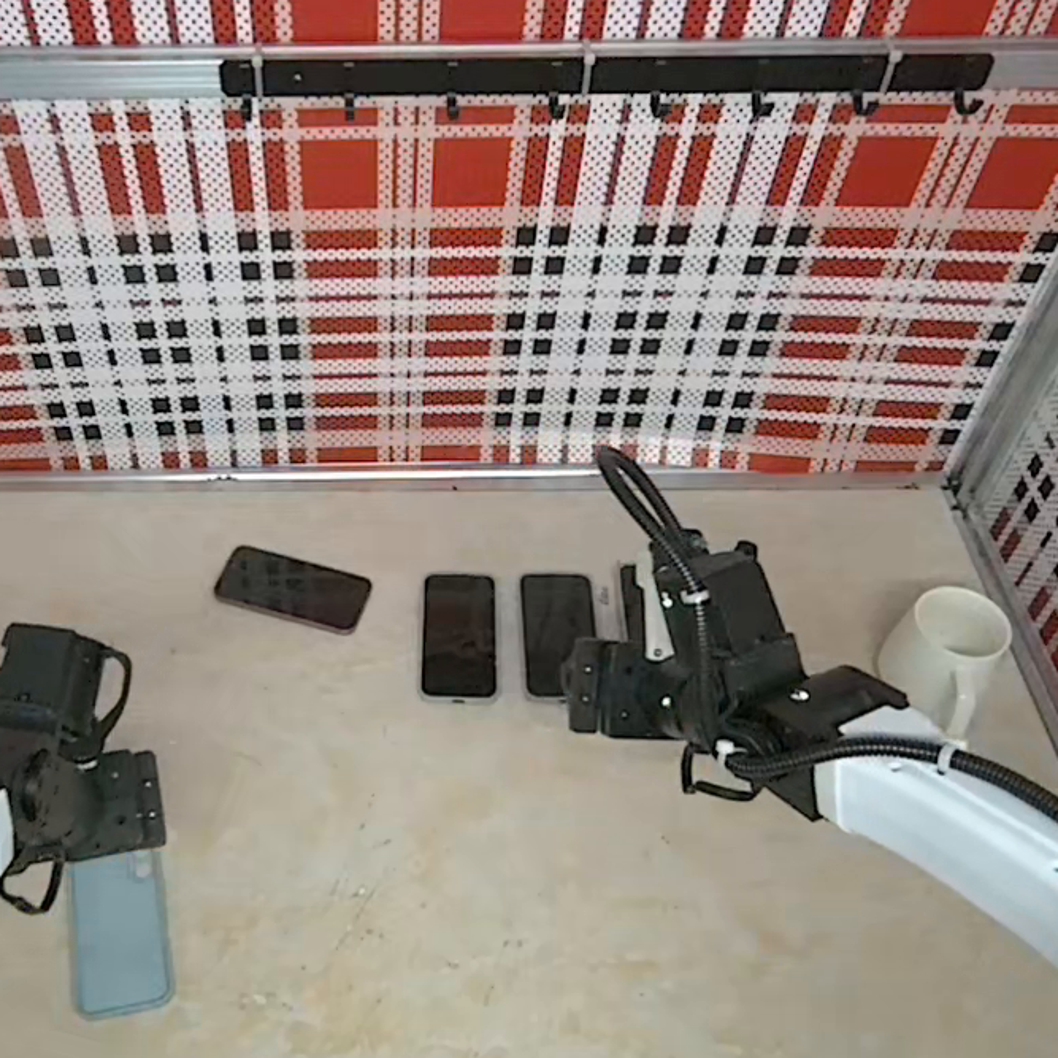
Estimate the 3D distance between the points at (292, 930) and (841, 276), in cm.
78.0
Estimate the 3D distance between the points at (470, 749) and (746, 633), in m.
0.388
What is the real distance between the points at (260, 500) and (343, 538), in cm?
12.2
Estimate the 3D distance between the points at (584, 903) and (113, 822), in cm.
39.0
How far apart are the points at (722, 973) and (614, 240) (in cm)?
64.6
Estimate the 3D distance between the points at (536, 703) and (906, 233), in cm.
54.4
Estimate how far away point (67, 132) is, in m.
0.970
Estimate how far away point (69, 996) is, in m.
0.887
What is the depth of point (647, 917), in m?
0.942
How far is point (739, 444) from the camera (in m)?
1.264
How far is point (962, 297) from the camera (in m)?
1.111
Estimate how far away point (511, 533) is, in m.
1.237
